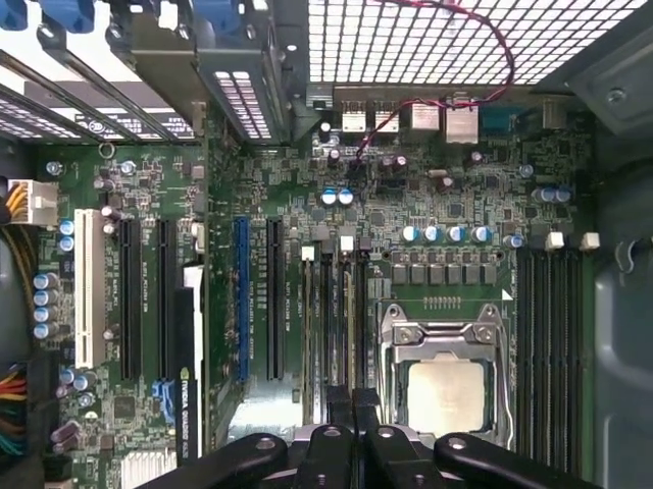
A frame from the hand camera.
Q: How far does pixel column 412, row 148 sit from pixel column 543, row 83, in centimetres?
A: ~7.1 cm
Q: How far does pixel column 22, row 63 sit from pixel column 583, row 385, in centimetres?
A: ~30.6 cm
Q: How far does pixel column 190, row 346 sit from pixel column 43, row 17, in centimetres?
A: ~11.9 cm
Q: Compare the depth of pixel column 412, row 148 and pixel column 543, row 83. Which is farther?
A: Pixel column 412, row 148
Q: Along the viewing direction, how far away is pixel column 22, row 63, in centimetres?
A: ~13.2 cm
